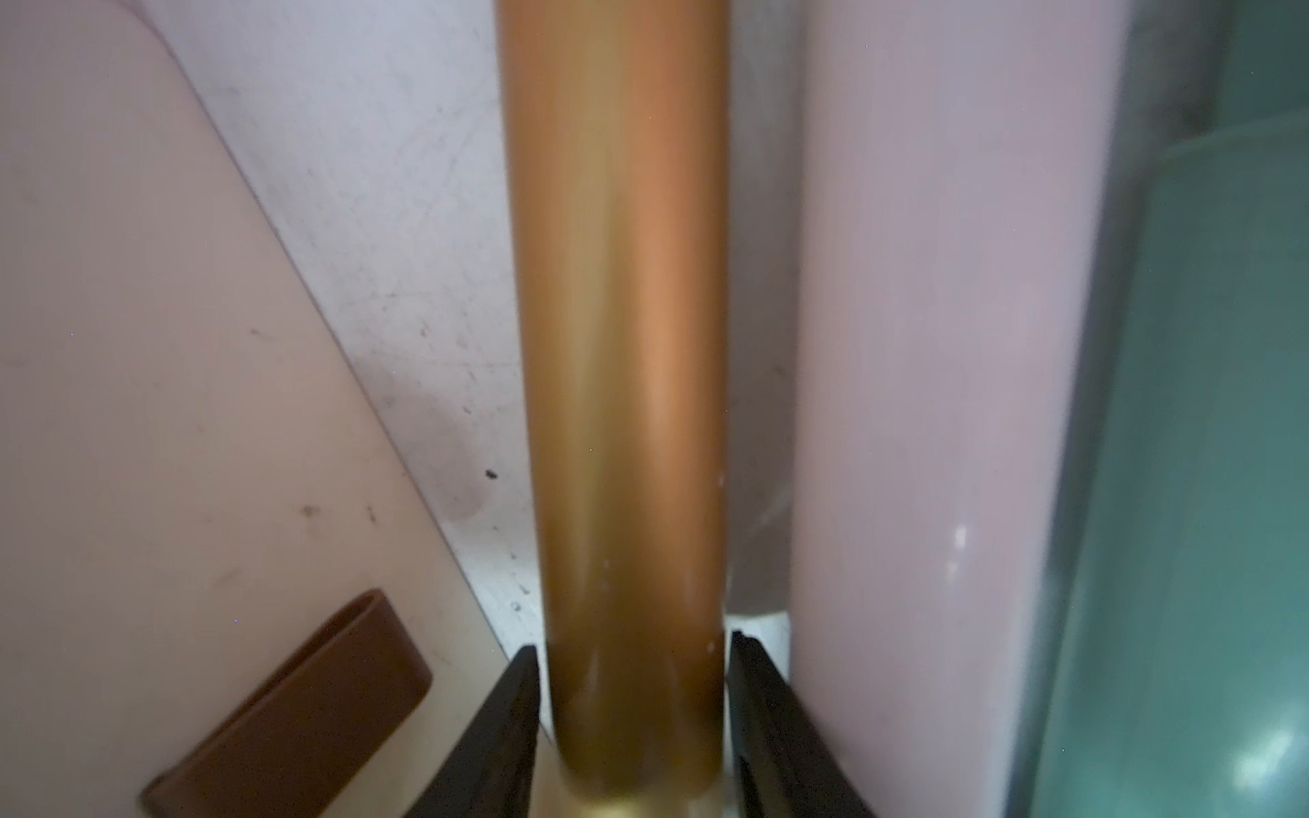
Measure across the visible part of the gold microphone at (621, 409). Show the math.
Physical size: about 3.2 cm
Edge pixels: (526, 409), (725, 409)
Size in pixels = 725 - 526 = 199 px
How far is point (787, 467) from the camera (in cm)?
9.3
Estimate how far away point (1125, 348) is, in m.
0.068
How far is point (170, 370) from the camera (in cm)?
7.4
